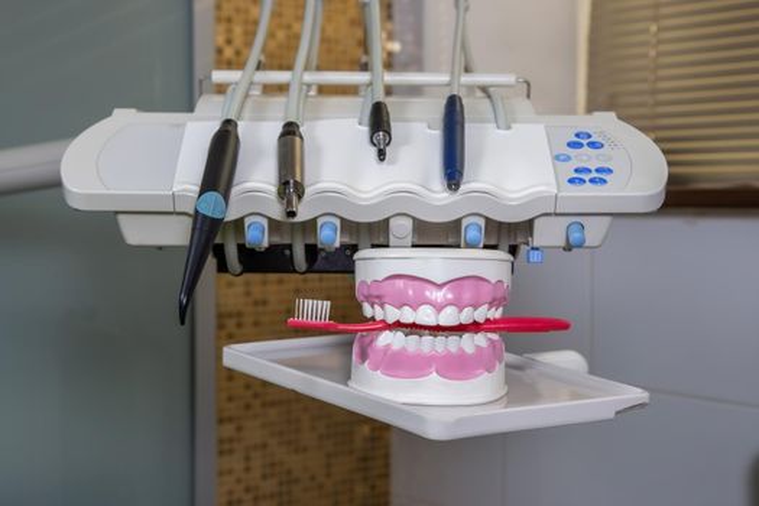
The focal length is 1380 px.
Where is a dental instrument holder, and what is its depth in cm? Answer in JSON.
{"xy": [375, 206], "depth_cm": 103.0}
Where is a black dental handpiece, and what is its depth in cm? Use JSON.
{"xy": [210, 207], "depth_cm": 97.3}
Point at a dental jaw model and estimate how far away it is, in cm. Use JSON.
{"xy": [431, 307], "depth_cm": 101.8}
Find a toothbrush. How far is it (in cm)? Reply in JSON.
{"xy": [323, 308], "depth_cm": 108.3}
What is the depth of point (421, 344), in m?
1.033
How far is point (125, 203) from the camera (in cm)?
103.2
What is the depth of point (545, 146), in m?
1.070
